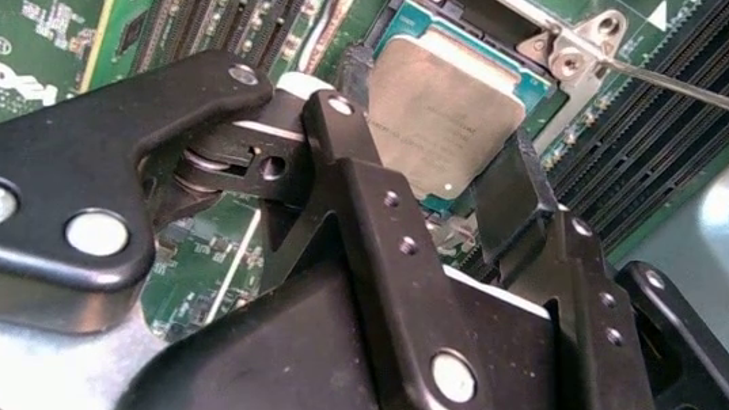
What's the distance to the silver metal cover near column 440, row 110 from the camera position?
145 millimetres.
